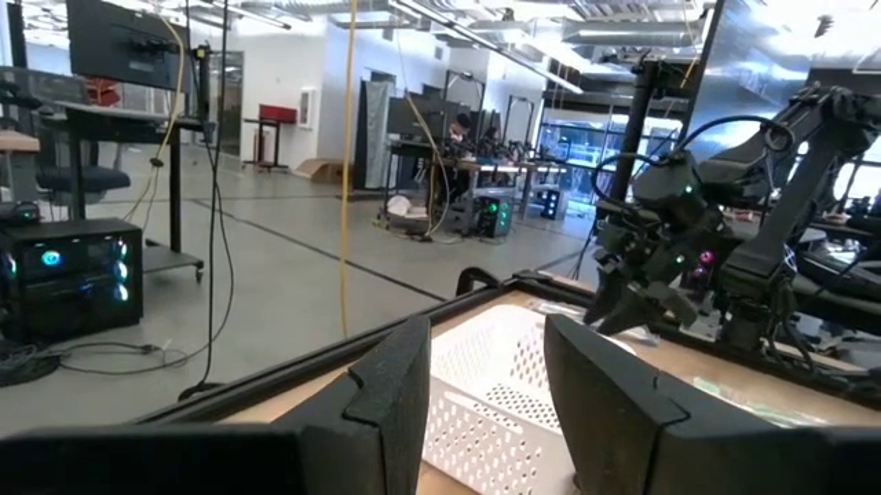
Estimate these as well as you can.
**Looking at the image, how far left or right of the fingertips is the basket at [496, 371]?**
Should be 1.8 inches right.

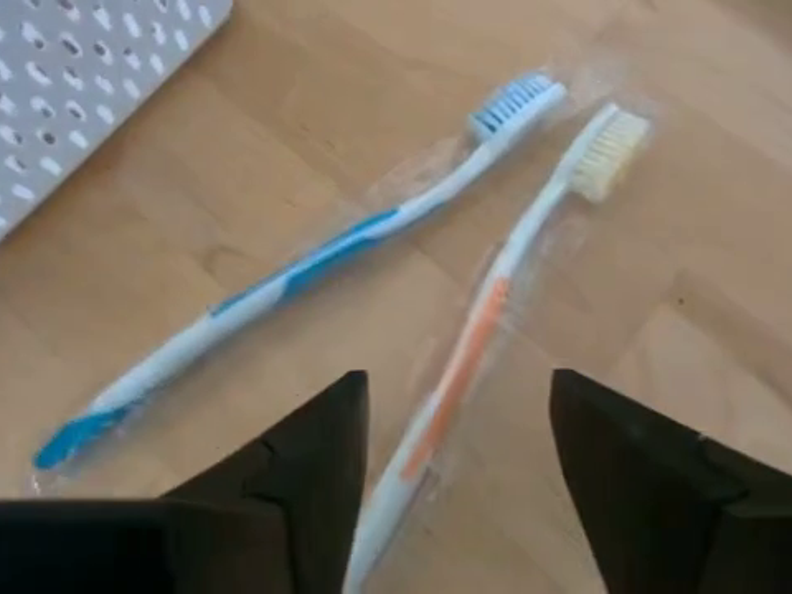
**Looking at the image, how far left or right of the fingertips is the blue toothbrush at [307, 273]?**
Should be 1.6 inches left.

